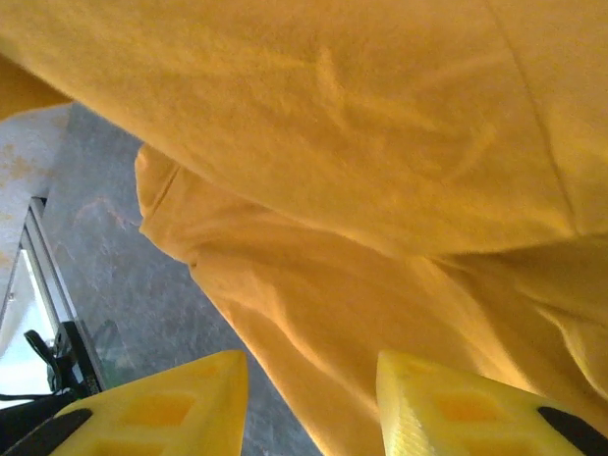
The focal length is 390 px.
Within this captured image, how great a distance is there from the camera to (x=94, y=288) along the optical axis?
349mm

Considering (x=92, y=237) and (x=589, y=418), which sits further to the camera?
(x=92, y=237)

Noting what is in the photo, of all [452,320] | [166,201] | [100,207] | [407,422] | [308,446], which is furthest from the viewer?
[100,207]

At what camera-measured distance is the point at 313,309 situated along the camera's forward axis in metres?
0.164

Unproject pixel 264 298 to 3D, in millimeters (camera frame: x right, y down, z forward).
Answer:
(-18, 33, 182)

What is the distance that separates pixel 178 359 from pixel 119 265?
0.111 meters

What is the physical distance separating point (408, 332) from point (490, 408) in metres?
0.070

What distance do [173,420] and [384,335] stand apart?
0.092 metres

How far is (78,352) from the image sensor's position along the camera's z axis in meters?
0.353

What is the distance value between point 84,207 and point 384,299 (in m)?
0.342

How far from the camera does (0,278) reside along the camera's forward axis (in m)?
0.526

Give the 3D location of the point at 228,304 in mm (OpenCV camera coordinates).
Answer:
(-40, 41, 205)

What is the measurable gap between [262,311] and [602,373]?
13.2cm

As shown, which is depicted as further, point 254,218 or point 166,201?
point 166,201

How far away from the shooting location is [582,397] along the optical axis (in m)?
0.098

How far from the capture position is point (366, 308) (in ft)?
0.483

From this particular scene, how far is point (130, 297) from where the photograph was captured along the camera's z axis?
0.989 ft

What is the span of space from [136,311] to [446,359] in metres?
0.243

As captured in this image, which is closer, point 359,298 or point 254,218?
point 359,298

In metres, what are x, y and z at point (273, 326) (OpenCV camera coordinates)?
(-0.014, 0.046, 0.181)

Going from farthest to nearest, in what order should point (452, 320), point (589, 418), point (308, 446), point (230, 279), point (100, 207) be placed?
1. point (100, 207)
2. point (230, 279)
3. point (308, 446)
4. point (452, 320)
5. point (589, 418)

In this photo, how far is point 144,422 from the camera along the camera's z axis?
64mm

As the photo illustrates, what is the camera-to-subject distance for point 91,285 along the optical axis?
0.354 metres
